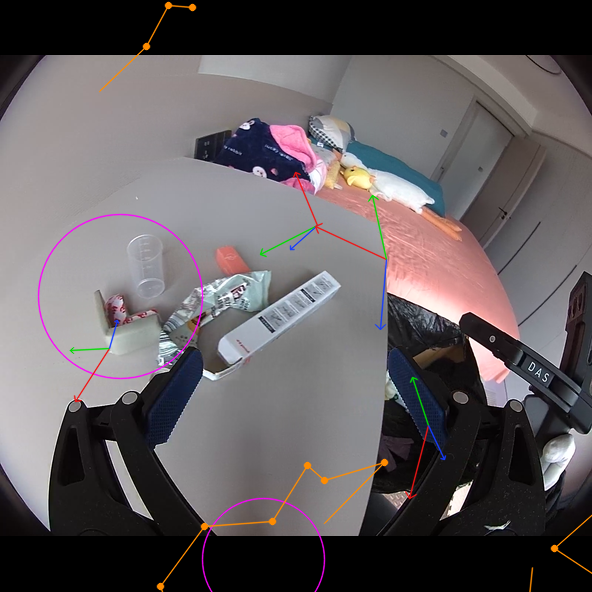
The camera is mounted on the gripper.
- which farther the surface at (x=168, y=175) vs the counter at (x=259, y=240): The surface at (x=168, y=175).
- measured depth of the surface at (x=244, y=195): 368 mm.
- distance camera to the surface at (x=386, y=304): 299 mm.
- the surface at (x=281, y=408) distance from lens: 176 mm.
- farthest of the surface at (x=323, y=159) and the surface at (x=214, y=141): The surface at (x=323, y=159).
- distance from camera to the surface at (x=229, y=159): 527 mm.
